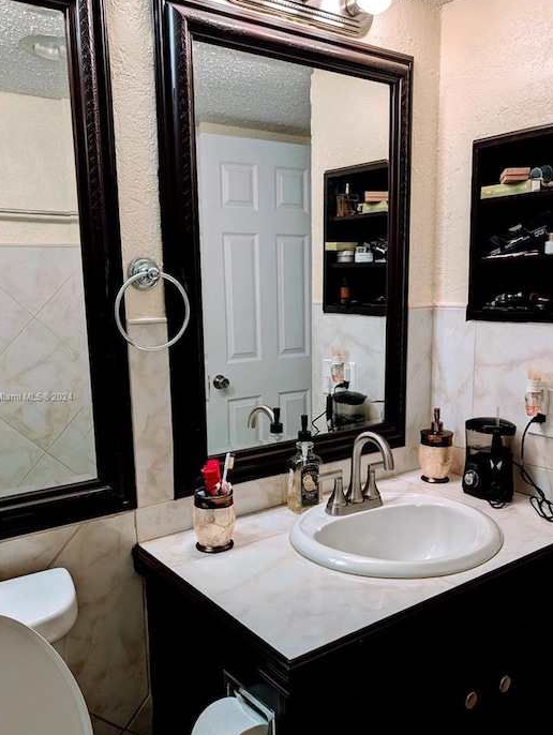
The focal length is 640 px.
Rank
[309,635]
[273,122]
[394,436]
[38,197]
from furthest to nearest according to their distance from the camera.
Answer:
[394,436] → [273,122] → [38,197] → [309,635]

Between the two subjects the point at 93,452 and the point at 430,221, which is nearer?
the point at 93,452

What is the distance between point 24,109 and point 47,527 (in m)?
0.81

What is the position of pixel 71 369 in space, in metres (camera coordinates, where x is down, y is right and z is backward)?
(0.00, -0.42, -1.31)

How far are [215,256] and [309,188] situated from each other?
0.34m

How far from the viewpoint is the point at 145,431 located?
1394 millimetres

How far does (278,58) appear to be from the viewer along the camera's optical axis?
5.05 ft

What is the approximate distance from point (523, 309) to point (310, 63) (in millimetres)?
821

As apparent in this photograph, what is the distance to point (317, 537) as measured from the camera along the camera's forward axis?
1444 mm

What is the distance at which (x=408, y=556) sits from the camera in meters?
1.58

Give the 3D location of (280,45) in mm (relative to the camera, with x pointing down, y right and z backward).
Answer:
(-741, 9, -1521)

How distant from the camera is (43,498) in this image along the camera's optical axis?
1.28 m

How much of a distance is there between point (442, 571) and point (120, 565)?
68 cm

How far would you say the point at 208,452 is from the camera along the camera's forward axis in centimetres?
150

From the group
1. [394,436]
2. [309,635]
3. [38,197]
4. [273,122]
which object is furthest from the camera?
[394,436]

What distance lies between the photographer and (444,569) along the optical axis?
1.27 meters

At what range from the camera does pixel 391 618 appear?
44.0 inches

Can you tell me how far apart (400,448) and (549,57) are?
1.08 m

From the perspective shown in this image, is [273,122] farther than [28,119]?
Yes

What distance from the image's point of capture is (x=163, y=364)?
1.41 metres

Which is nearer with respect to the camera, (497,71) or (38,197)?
(38,197)

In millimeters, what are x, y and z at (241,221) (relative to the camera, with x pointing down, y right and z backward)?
(-342, -82, -1527)

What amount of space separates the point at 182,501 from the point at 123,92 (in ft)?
2.87
